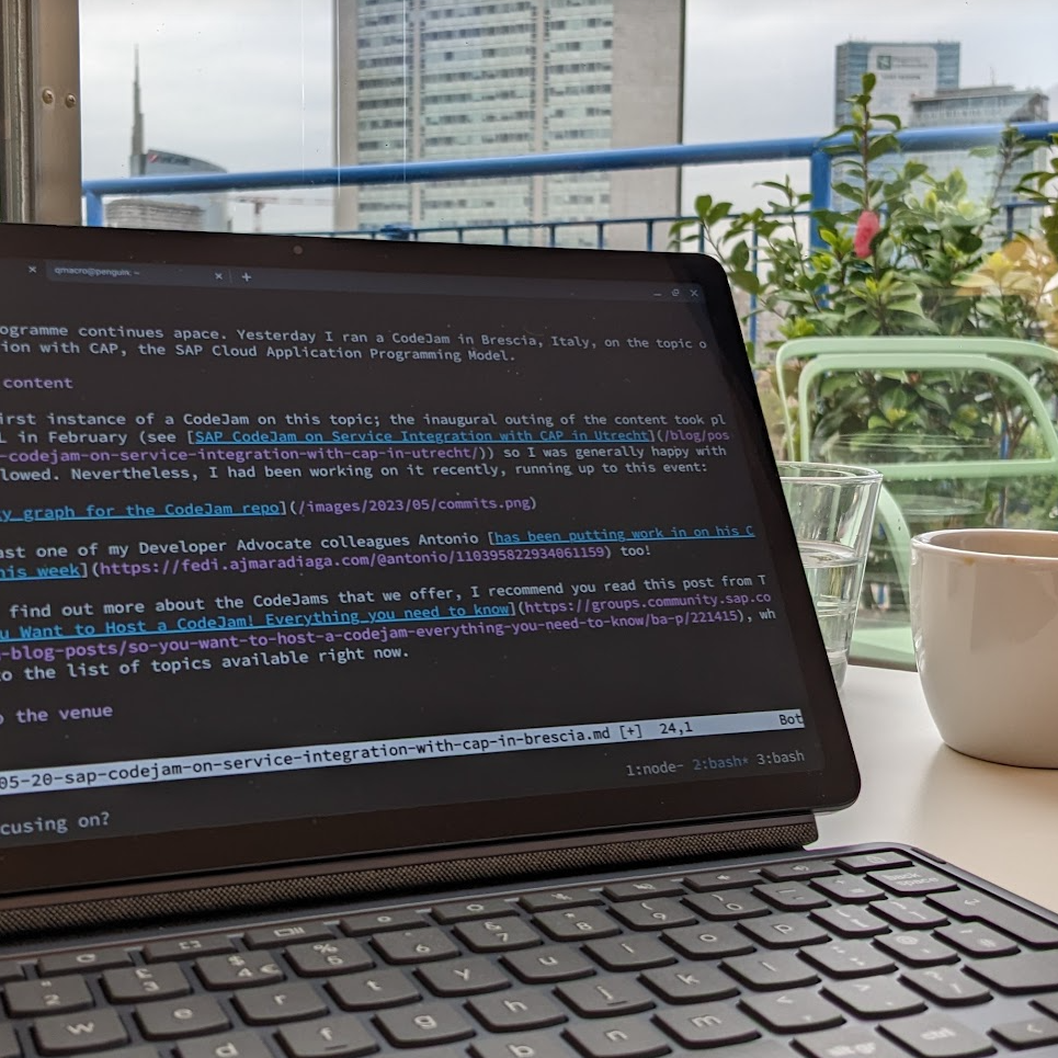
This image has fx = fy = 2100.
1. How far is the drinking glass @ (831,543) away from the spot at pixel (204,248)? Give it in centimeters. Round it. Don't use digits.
Twenty-five centimetres.
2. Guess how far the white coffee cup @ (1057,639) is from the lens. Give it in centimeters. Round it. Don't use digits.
Sixty-nine centimetres.
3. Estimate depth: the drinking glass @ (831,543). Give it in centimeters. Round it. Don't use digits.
Seventy-five centimetres.
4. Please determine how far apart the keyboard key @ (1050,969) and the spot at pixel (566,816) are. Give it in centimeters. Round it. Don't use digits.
Fourteen centimetres.
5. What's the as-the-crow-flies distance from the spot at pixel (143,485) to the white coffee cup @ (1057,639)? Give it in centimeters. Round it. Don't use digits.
Thirty centimetres.
